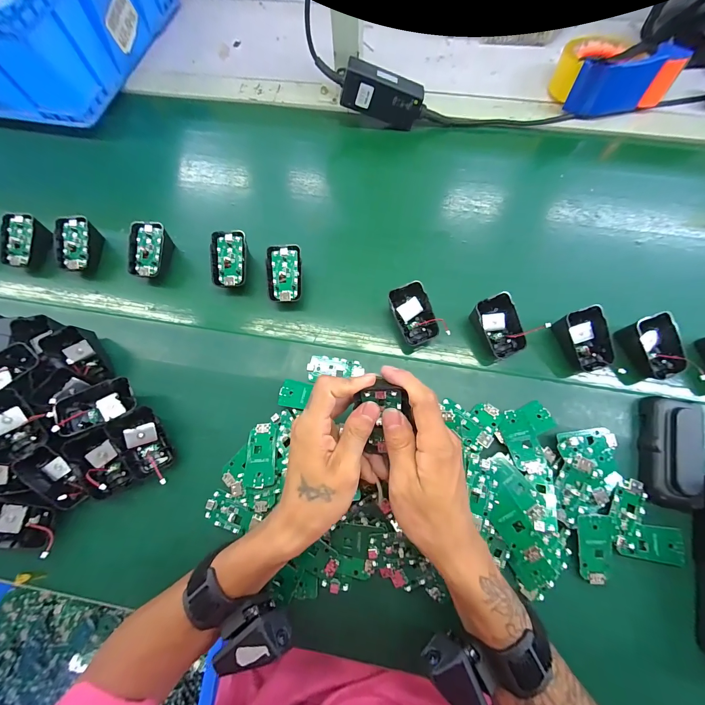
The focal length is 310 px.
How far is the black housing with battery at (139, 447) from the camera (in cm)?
32.9
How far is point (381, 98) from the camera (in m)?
0.445
